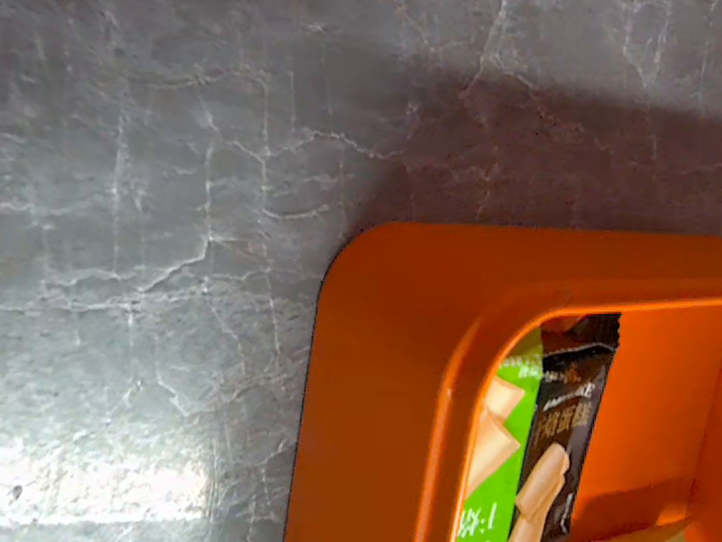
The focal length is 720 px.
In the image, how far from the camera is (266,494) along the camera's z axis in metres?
0.201

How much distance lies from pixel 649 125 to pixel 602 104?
2.5 cm

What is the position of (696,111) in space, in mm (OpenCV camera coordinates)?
(116, -53, 257)

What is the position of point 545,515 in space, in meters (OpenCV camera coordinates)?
(0.056, 0.069, 0.237)

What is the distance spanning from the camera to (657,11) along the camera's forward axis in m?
0.232

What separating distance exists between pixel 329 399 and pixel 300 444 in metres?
0.021

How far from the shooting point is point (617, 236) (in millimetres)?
239

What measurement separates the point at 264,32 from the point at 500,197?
90mm

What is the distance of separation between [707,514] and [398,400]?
0.202 m

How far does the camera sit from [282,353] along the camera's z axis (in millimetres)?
191

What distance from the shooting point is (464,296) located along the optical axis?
15.7 centimetres

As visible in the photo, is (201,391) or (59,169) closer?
(59,169)

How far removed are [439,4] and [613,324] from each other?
10.7 centimetres

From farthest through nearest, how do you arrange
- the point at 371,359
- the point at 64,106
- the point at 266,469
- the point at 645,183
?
the point at 645,183, the point at 266,469, the point at 371,359, the point at 64,106

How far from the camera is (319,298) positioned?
191 millimetres

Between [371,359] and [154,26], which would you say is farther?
[371,359]

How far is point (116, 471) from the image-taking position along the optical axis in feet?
0.573

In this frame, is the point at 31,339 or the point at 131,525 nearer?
the point at 31,339

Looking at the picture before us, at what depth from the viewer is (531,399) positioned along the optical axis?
197mm

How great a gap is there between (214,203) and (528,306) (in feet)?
0.243

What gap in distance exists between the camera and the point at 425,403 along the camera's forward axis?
0.155m

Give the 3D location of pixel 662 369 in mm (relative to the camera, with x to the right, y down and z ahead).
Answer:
(110, 32, 281)

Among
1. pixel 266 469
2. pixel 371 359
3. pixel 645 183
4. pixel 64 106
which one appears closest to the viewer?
pixel 64 106
